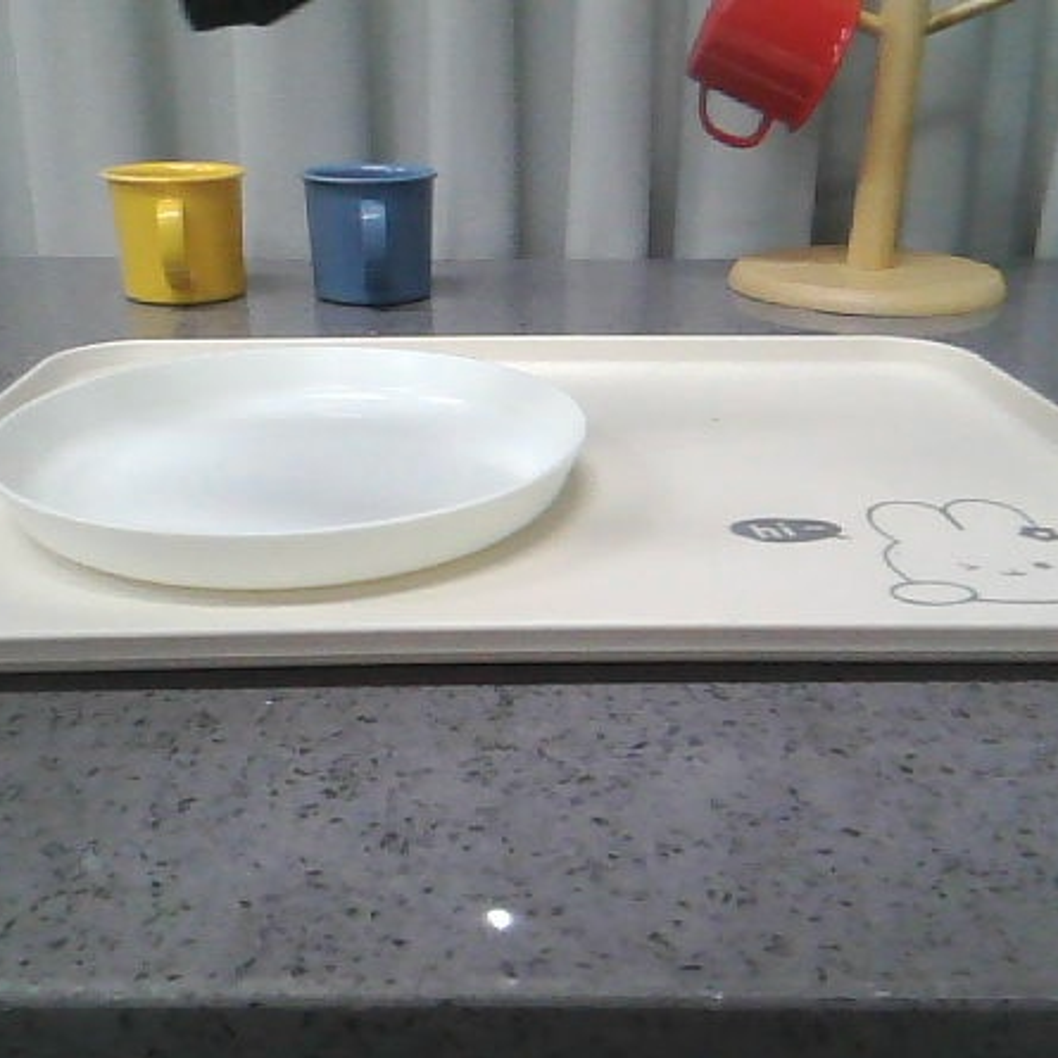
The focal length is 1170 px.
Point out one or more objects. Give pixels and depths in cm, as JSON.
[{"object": "wooden mug tree stand", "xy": [871, 276], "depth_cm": 66.2}, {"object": "blue enamel mug", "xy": [369, 236], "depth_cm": 60.5}, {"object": "yellow enamel mug", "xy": [179, 224], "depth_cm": 60.2}, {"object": "red enamel mug", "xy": [781, 58], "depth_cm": 60.5}]
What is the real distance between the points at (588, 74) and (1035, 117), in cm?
32.1
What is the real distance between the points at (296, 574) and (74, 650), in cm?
5.8
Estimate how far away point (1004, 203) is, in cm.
80.6
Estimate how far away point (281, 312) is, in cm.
78.2
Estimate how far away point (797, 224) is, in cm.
76.1
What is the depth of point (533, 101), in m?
0.796
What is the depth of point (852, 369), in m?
0.501
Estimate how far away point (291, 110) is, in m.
0.735
